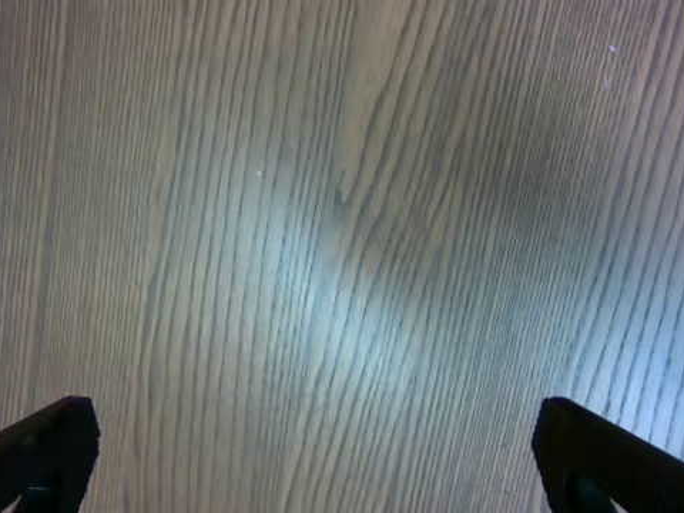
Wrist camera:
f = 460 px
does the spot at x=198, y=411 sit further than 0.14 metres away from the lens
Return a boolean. true
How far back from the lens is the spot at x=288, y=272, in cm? roughly 31.0 centimetres
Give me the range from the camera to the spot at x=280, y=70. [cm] roughly 29.5 centimetres
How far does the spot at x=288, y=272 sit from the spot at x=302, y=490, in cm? roughly 15.7 centimetres
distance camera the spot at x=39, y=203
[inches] roughly 12.4 inches
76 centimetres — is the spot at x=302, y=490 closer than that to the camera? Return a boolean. true
